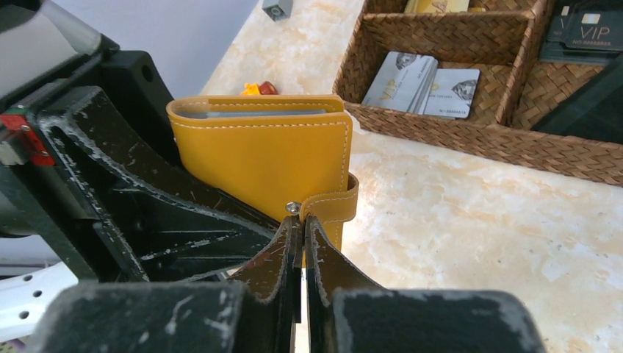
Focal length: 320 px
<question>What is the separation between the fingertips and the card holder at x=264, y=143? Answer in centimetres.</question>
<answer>4.2 cm</answer>
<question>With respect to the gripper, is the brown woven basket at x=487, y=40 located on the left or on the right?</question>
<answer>Right</answer>
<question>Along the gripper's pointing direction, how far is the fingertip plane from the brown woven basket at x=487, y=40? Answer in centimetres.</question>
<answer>19.7 cm</answer>
